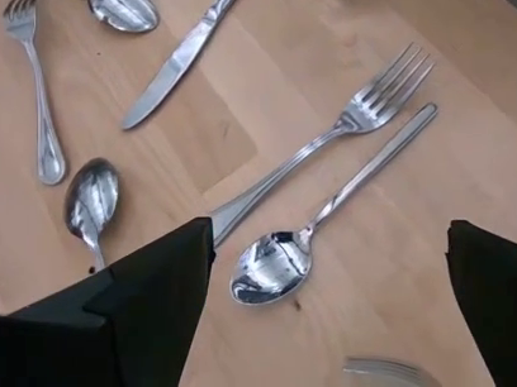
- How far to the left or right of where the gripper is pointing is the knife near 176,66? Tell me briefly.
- Something like 10 cm left.
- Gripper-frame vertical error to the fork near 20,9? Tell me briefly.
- Go 6 cm up.
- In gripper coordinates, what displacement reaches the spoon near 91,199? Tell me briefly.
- Go 14 cm left, 6 cm down and 15 cm forward.
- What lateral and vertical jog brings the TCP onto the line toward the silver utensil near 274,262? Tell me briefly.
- Just 2 cm left and 8 cm down.
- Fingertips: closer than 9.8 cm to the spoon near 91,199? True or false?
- false
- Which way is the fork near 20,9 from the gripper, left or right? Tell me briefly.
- Looks like left.
